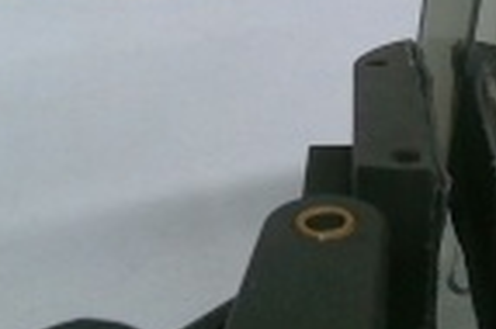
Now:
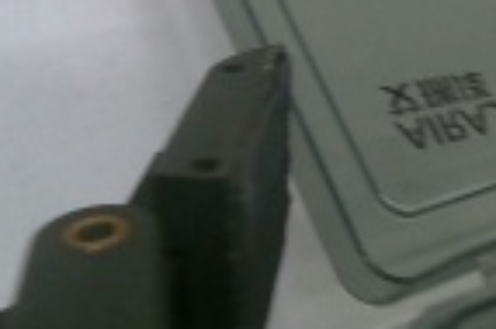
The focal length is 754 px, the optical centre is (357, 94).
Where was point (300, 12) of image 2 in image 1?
hidden
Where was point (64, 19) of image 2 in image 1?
[120, 191]
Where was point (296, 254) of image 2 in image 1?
out of view
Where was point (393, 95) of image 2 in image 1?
hidden
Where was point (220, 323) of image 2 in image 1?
on the gripper
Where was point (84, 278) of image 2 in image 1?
on the gripper
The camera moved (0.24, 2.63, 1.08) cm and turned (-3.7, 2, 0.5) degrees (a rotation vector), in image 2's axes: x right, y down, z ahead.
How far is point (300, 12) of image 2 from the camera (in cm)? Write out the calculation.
Same point in image 1: hidden, so can't triangulate
Depth by eye ≈ 17.3 cm
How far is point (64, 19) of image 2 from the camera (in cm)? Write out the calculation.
Same point in image 1: (120, 191)
Lens distortion: small
With the camera's turn undone = (120, 191) rotated by (3.7, -2, -0.5) degrees = (93, 145)
Parallax in y = 145 - 19 = 126 px
Pixels from centre = 145 - 94 = 51 px
Depth = (focal length × move down - pixels from centre × move ahead) / parallax = (754 × 2.63 - 51 × 1.08) / 126 = (1983.02 - 55.08) / 126 = 1927.94 / 126 = 15.3 cm
